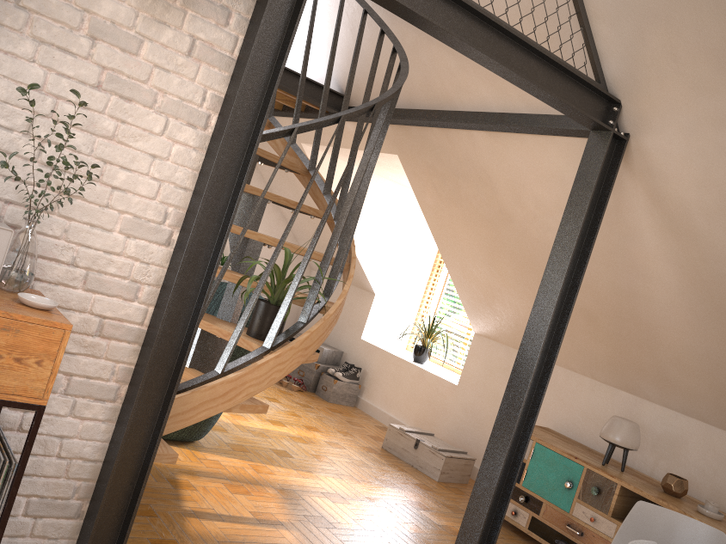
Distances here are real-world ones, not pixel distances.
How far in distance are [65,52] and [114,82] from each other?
0.17 meters

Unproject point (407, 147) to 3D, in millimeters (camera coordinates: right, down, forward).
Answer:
(318, -897, 5457)

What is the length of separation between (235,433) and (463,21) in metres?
3.18

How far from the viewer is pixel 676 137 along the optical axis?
3575 millimetres

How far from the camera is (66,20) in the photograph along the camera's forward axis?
2.32 meters

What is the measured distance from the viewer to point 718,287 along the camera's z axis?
156 inches

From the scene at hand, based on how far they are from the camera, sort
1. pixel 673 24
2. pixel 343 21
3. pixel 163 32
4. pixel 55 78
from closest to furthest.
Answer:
1. pixel 55 78
2. pixel 163 32
3. pixel 673 24
4. pixel 343 21

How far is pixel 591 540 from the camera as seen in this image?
14.8 feet

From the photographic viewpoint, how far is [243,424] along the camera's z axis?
5402mm

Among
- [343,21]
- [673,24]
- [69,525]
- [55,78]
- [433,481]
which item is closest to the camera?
[55,78]

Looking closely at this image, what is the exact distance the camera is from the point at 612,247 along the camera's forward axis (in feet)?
14.5

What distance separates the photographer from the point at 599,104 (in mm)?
3692

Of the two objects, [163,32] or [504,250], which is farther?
[504,250]

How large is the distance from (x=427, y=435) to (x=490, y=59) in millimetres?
3676

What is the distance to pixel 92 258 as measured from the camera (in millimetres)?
2513

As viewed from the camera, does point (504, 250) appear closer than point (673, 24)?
No

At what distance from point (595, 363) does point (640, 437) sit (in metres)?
0.68

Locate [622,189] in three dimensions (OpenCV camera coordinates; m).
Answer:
(1.38, -0.44, 4.06)

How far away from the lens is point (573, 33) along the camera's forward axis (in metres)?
3.53

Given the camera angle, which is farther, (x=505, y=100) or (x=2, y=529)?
(x=505, y=100)

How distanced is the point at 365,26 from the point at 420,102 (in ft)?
2.01

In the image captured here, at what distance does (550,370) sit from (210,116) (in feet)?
6.99

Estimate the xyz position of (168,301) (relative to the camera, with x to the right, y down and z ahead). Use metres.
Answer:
(-0.66, 0.10, 2.59)
